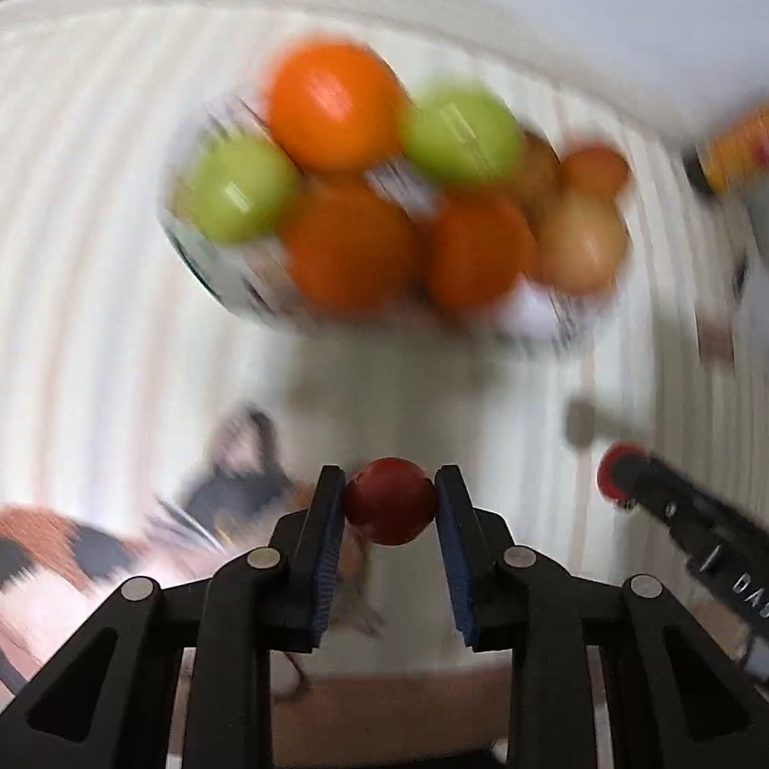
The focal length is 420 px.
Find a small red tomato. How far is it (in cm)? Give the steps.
Location: (389, 500)
Edge pixels: (360, 531), (422, 469)
Span in pixels = sqrt((422 - 360)^2 + (531 - 469)^2) = 88 px
Actual span ≈ 2.4 cm
Distance from the camera = focal length * actual span / span in pixels = 420 * 2.4 / 88 = 11.5 cm
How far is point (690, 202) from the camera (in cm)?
34.1
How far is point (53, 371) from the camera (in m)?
0.173
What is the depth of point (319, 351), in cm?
21.4
